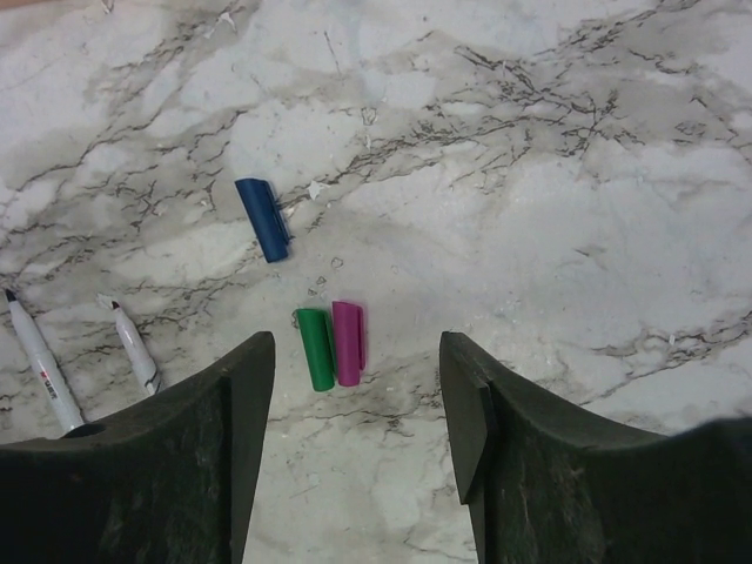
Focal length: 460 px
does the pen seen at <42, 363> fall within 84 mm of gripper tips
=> no
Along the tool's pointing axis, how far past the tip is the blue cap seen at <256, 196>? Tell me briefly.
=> Approximately 90 mm.
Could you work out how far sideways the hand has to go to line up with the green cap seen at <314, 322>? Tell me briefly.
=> Just about 23 mm left.
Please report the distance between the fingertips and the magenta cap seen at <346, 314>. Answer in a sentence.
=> The gap is 74 mm.
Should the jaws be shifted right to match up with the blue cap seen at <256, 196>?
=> no
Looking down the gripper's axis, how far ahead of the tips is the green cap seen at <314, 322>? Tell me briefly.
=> 47 mm ahead.
